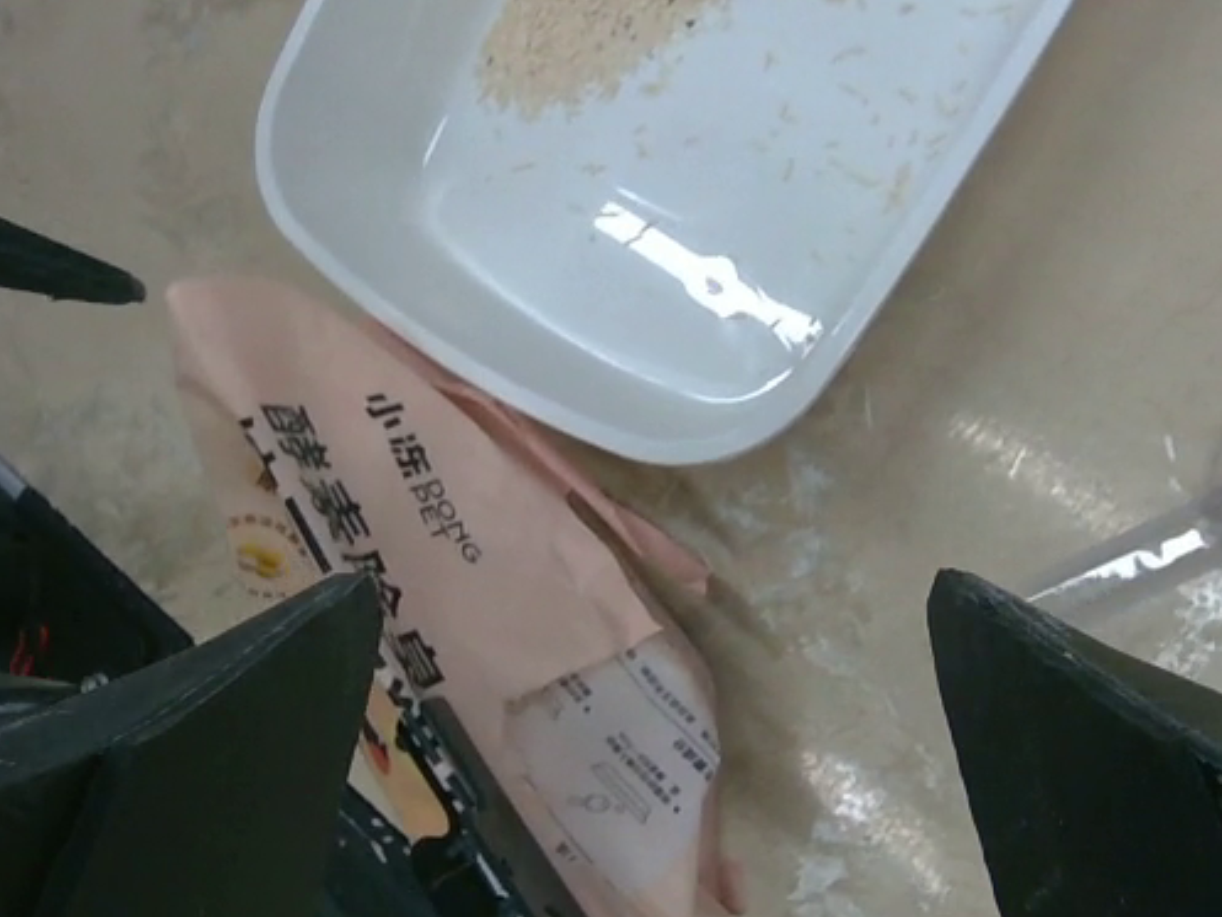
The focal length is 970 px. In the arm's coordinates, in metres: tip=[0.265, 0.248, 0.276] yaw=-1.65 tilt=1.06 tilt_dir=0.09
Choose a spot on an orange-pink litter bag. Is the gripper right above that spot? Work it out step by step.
Orange-pink litter bag: pixel (352, 458)
Where the gripper would land: (848, 615)
Error right in the picture ≈ -0.128 m
Error up in the picture ≈ 0.046 m
Picture right, in the arm's axes = (cos(yaw), sin(yaw)) = (cos(-1.65), sin(-1.65)) = (-0.079, -0.997)
Picture up, in the arm's axes = (-sin(yaw), cos(yaw)) = (0.997, -0.079)
Move = error right · picture right + error up · picture up = -0.128 · (-0.079, -0.997) + 0.046 · (0.997, -0.079) = (0.056, 0.124) m
Goal = tip + move = (0.265, 0.248) + (0.056, 0.124) = (0.321, 0.372) m
Length of the move = √(0.056² + 0.124²) = 0.136 m
Lined up (within 0.02 m)? 0.136 ≥ 0.02, so no
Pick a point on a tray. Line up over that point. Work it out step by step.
Tray: pixel (652, 261)
Where the gripper would land: (848, 615)
Error right in the picture ≈ -0.079 m
Error up in the picture ≈ 0.155 m
Picture right, in the arm's axes = (cos(yaw), sin(yaw)) = (cos(-1.65), sin(-1.65)) = (-0.079, -0.997)
Picture up, in the arm's axes = (-sin(yaw), cos(yaw)) = (0.997, -0.079)
Move = error right · picture right + error up · picture up = -0.079 · (-0.079, -0.997) + 0.155 · (0.997, -0.079) = (0.161, 0.067) m
Goal = tip + move = (0.265, 0.248) + (0.161, 0.067) = (0.426, 0.315) m
Length of the move = √(0.161² + 0.067²) = 0.174 m
Already lined up (within 0.02 m)? 0.174 ≥ 0.02, so no
